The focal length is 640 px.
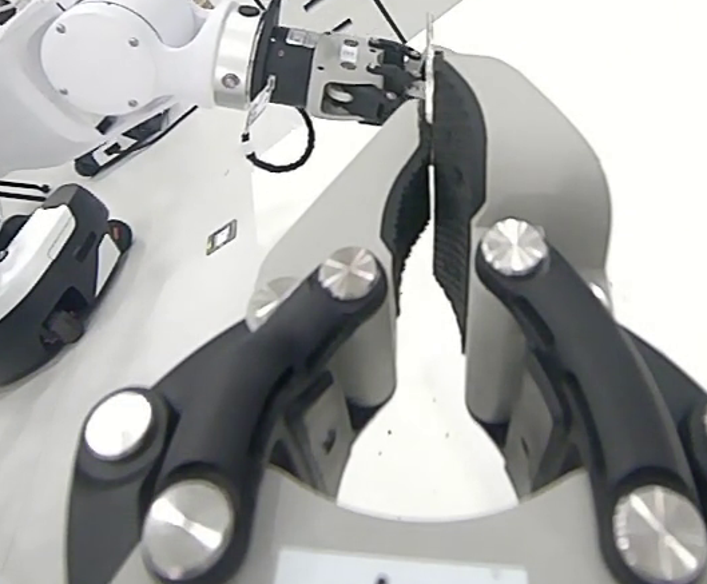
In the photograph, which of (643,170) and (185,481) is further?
(643,170)

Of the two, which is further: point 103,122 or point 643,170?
point 103,122

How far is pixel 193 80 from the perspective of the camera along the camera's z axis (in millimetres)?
418

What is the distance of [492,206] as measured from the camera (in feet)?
0.310

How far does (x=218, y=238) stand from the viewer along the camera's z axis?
2.603 meters

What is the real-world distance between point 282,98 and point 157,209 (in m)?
2.914

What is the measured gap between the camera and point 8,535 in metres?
2.202

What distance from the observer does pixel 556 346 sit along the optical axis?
0.078m

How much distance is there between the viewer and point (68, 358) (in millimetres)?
2713

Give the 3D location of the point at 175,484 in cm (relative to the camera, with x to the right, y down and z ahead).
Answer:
(-1.7, 1.9, 7.3)

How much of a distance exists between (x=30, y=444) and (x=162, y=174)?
1.526m

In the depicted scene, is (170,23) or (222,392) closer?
(222,392)

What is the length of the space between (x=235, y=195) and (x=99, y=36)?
7.855 ft

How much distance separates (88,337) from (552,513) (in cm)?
286.3

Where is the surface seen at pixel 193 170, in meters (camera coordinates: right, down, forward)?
(-0.787, -0.602, 3.252)

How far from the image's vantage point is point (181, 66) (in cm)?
41.1

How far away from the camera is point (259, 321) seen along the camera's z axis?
8.8 centimetres
